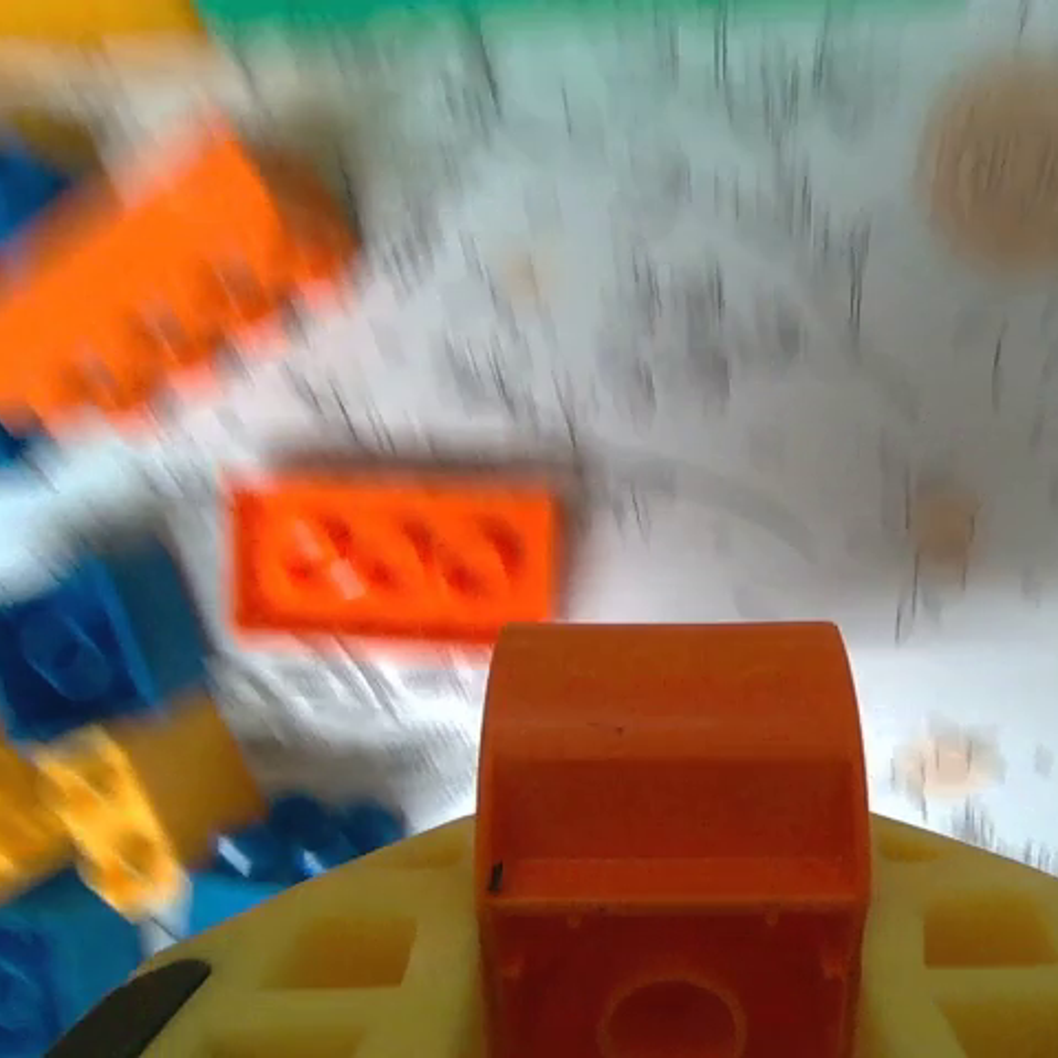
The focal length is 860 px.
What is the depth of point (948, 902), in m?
0.070
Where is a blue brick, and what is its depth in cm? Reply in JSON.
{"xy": [102, 649], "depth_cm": 16.3}
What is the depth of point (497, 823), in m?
0.064
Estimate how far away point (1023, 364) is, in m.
0.158
